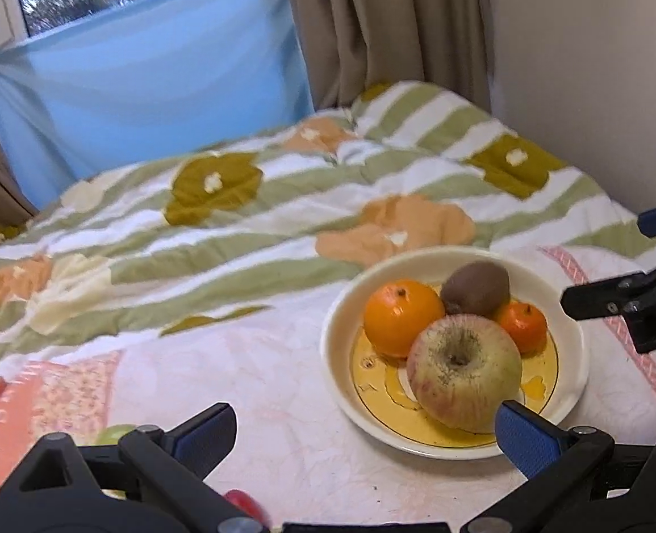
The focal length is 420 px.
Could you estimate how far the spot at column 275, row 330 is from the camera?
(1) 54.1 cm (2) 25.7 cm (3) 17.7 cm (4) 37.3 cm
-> 4
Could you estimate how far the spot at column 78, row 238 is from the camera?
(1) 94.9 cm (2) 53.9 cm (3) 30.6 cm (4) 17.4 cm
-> 1
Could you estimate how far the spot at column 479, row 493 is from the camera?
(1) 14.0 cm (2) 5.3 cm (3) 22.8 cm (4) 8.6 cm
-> 3
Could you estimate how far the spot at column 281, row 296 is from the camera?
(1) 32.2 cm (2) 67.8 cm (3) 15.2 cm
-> 2
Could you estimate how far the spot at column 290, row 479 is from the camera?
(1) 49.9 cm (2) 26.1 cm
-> 2
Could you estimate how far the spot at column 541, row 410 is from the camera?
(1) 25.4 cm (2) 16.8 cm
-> 1
